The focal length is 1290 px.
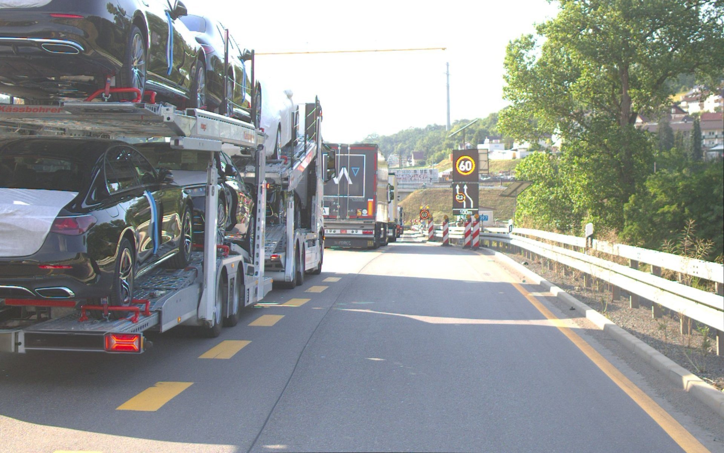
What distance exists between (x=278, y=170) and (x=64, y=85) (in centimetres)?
1000

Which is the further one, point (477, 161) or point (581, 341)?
point (477, 161)

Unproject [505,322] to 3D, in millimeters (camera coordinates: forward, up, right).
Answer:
(17141, -1325, 1935)

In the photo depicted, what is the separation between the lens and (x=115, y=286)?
11.6 m

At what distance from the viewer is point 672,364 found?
39.0 ft

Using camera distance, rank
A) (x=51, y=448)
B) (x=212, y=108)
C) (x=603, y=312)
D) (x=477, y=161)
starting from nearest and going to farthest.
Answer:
(x=51, y=448) < (x=212, y=108) < (x=603, y=312) < (x=477, y=161)

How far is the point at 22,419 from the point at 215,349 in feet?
12.9

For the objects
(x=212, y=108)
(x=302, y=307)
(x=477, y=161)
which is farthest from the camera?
(x=477, y=161)

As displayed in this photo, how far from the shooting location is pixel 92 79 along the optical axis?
1065 cm

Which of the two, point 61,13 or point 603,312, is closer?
point 61,13

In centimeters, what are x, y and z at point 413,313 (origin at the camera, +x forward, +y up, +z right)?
(1841, -129, 76)

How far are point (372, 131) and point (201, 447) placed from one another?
136ft

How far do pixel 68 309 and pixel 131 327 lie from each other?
120 centimetres

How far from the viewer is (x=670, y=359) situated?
40.2 ft

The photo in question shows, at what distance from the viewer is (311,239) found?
2364 centimetres

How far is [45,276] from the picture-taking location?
9.77m

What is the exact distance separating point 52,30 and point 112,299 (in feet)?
7.30

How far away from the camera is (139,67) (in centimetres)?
1085

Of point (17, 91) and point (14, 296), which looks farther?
point (17, 91)

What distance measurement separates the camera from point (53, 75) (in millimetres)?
10894

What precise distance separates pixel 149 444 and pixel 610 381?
485 centimetres

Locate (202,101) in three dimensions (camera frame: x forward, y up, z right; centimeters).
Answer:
(1380, 128, -168)

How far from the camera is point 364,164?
49164 mm
